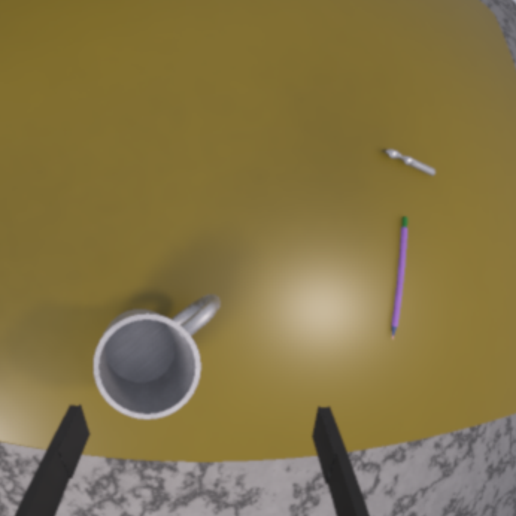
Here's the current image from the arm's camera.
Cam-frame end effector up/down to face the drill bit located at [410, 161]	up
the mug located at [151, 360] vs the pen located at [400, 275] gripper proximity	the mug
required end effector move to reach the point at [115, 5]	10.8 cm to the left, 28.2 cm up, 28.1 cm forward
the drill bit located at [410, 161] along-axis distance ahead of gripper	30.8 cm
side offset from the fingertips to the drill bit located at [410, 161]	24.9 cm to the right
